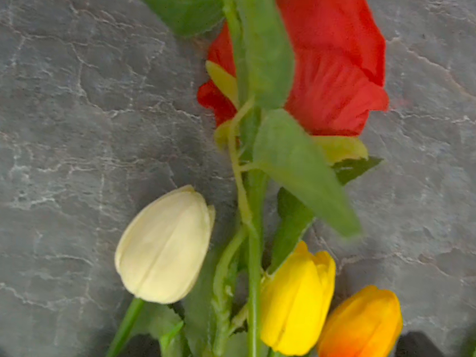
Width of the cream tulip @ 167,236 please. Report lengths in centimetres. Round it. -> The cream tulip @ 167,236 is approximately 3 cm in width.
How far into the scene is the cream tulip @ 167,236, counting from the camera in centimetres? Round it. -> From the lens, the cream tulip @ 167,236 is about 15 cm away.
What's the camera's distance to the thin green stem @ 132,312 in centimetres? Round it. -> The z-distance from the camera to the thin green stem @ 132,312 is 16 cm.
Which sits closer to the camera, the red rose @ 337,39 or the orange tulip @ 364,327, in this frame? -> In the comparison between the red rose @ 337,39 and the orange tulip @ 364,327, the closer to the camera is the red rose.
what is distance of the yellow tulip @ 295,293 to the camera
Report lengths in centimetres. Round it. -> The camera sees the yellow tulip @ 295,293 at a depth of 16 cm.
